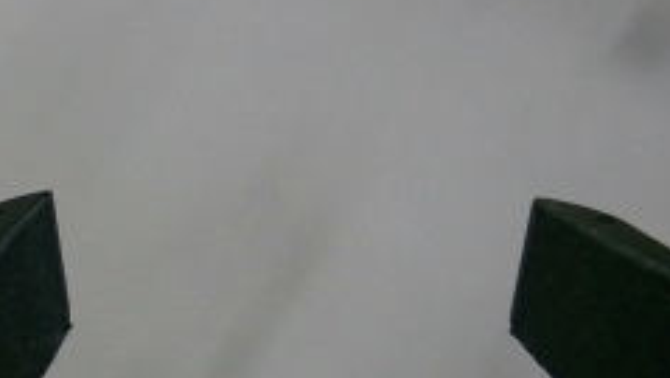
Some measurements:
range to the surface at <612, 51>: 0.243 m
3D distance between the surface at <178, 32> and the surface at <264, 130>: 0.050 m
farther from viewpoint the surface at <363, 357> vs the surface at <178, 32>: The surface at <178, 32>
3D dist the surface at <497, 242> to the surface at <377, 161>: 0.046 m
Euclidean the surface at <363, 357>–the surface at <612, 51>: 0.149 m
